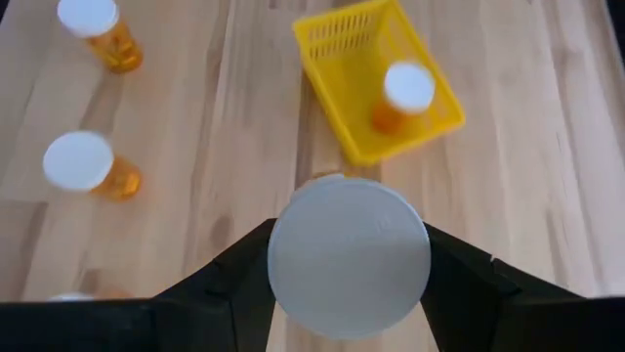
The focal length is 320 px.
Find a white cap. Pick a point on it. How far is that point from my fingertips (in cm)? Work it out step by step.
Where the fingertips would meet: pixel (349, 230), depth ≈ 10.9 cm
White cap: pixel (79, 156), depth ≈ 23.2 cm
Forward = object depth - fingertip depth = 23.2 - 10.9 = 12.3 cm
Right of the fingertips ≈ -18.9 cm
Down from the fingertips ≈ -3.3 cm
Distance = √(forward² + right² + down²) = √(12.3² + (-18.9)² + (-3.3)²) = 22.8 cm
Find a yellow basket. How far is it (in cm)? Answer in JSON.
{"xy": [358, 38], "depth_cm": 34.4}
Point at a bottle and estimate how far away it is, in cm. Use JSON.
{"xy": [90, 18], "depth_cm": 26.4}
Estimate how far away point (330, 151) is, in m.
0.324
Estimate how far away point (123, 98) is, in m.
0.316
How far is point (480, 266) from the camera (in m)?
0.070
